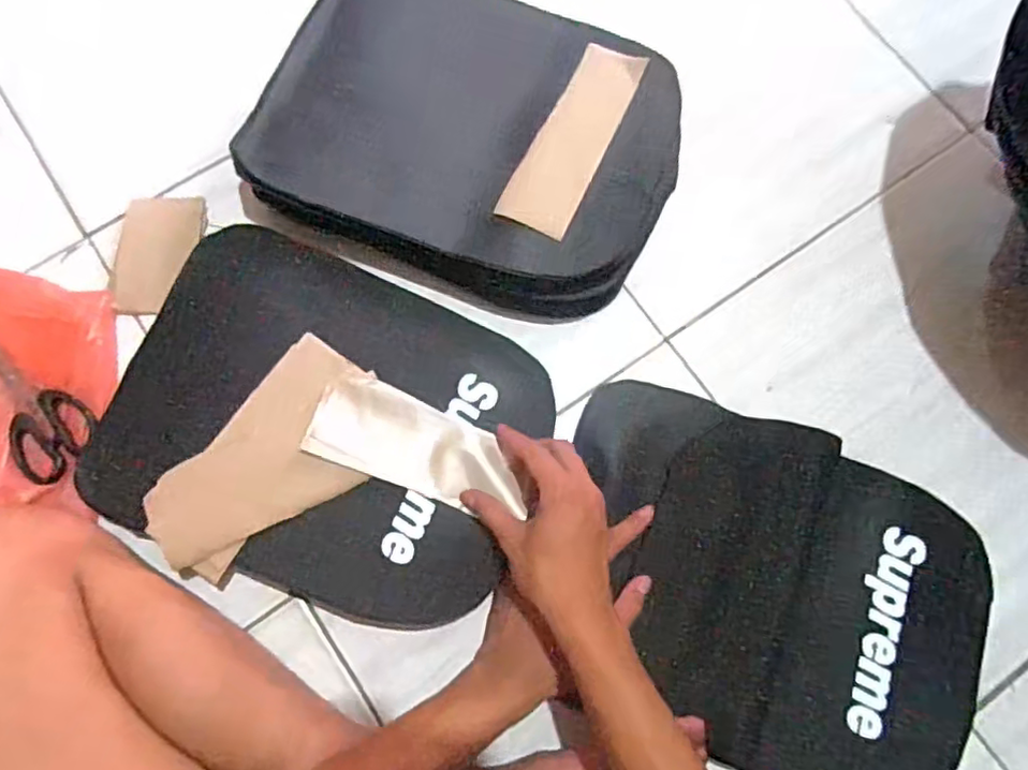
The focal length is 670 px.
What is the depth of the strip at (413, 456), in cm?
55.2
